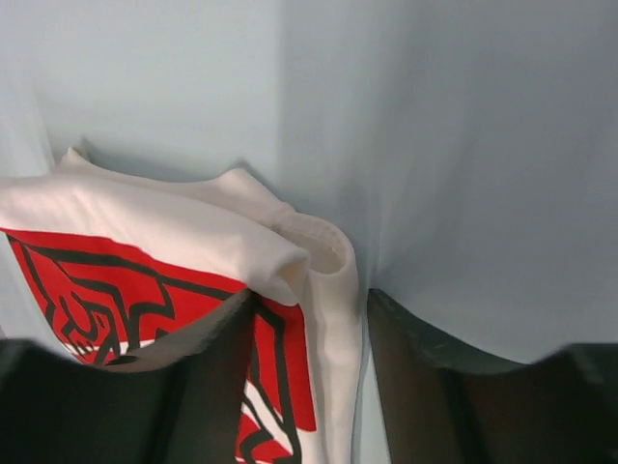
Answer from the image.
### closest to cam between the spot at (186, 348) and the spot at (447, 246)?
spot at (186, 348)

### hey which is further back, the spot at (163, 119) or the spot at (465, 260)
spot at (163, 119)

### Tell me how far into the scene the spot at (21, 188) sits, measured from the camera. Give it in mm.
218

### From the camera, how far is the spot at (67, 297)? Give it in mm.
246

### How far does the camera sit from the spot at (54, 425)? Give it in mm.
42

